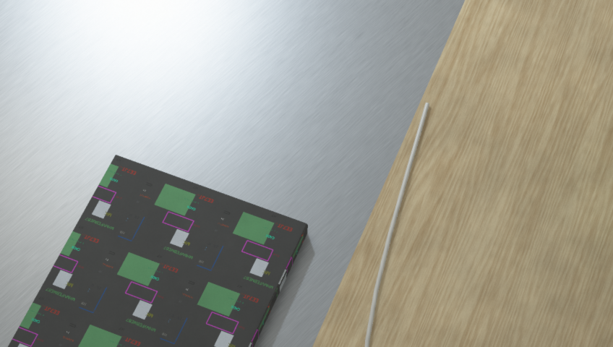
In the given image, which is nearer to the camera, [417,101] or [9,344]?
[9,344]

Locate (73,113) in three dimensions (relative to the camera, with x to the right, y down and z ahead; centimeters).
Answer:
(-19.1, -4.9, 131.4)

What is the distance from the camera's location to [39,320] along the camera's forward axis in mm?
1198

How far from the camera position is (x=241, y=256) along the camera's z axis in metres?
1.229

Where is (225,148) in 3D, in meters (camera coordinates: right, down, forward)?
(-0.065, -0.020, 1.298)

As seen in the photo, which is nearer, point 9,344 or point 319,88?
point 9,344

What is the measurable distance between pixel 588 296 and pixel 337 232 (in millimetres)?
200

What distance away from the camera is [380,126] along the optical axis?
51.65 inches

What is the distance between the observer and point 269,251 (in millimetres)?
1232

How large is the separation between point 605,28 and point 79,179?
0.462m

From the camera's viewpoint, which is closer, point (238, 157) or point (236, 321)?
point (236, 321)

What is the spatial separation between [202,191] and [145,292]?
9.8 centimetres

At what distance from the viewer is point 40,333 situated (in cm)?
119.3

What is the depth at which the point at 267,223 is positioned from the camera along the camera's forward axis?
124.5cm

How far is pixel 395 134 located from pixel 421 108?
0.032 meters

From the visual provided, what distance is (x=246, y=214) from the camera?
124.9 centimetres

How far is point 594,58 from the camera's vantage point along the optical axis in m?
1.349

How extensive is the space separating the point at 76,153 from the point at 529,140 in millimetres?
367

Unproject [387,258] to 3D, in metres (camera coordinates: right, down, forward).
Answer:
(0.063, 0.066, 1.245)

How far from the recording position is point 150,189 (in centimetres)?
126.0

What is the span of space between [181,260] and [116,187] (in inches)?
3.30
